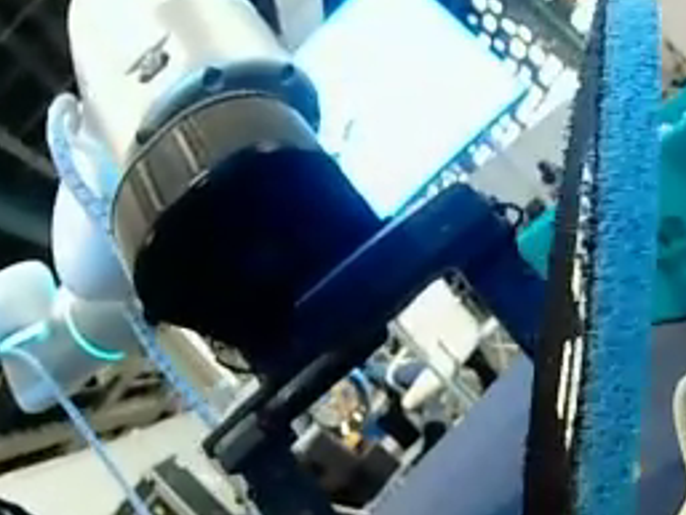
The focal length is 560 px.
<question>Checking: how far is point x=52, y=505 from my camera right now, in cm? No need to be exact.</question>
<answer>431 centimetres.</answer>
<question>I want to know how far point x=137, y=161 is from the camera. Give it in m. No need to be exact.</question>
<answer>0.14 metres.</answer>
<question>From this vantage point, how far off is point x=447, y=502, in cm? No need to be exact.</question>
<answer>54 centimetres.</answer>
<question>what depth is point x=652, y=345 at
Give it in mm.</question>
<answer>423 millimetres.</answer>
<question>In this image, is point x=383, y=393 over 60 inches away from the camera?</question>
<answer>Yes.</answer>
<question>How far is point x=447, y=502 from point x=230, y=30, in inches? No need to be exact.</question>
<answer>19 inches.</answer>
